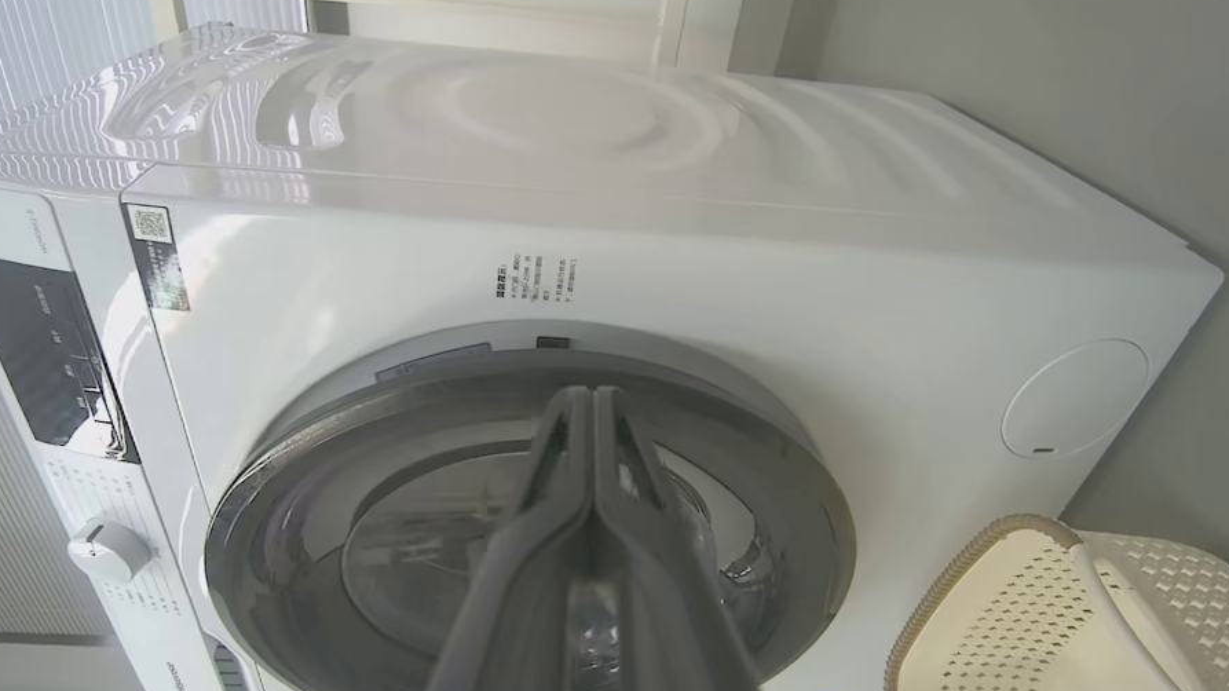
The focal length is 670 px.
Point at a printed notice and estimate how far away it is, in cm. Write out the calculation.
Location: (536, 275)
Endpoints: (495, 273), (577, 282)
Apparent size = sqrt((577 - 495)^2 + (282 - 273)^2) = 82 px
Physical size: about 4.8 cm
Depth = focal length * physical size / apparent size = 670 * 4.8 / 82 = 39.2 cm
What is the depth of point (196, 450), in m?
0.452
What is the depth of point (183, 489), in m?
0.472
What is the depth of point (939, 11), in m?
0.756
